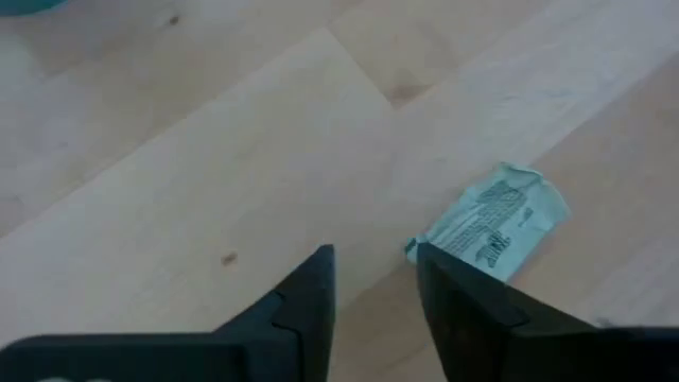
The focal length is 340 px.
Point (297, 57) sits 13.8 centimeters from the camera.
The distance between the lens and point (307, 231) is 12.5 centimeters.
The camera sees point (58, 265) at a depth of 12.3 centimeters.
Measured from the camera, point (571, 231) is 12.5 centimeters away.
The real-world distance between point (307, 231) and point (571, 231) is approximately 9.7 centimeters.
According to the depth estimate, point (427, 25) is 14.0 centimeters from the camera.
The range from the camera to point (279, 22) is 14.1 centimeters.
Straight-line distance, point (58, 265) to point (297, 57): 11.8 centimeters.
